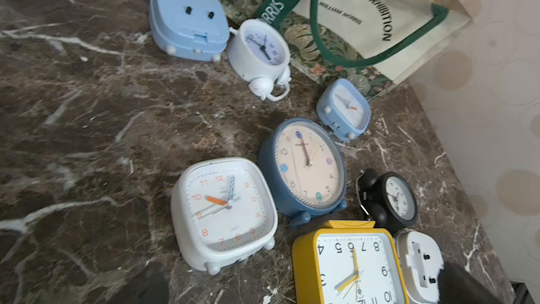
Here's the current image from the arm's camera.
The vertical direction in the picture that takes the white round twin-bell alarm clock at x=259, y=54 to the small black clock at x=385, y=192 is down.
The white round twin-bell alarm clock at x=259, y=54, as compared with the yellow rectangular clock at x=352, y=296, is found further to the left in the image.
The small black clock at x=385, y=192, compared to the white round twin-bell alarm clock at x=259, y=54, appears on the right side in the image.
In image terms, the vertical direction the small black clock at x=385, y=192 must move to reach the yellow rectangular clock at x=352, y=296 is down.
